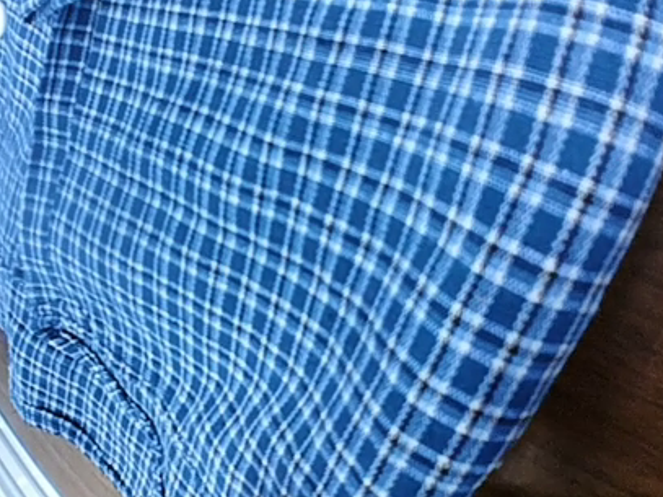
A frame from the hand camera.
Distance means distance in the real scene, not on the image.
**Based on this photo, what's the distance between the spot at (95, 411) and the spot at (113, 470)?**
1.8 cm

**Next, the distance between the spot at (466, 359) and the spot at (471, 378).**
0.3 cm

**Taking depth into account, what's the distance between the spot at (442, 390) and the spot at (375, 305)?**
1.7 cm

**What's the range from the camera to the spot at (95, 411)?**
14.7 cm

**What distance separates the spot at (466, 359) from the camera?**
6.7 cm

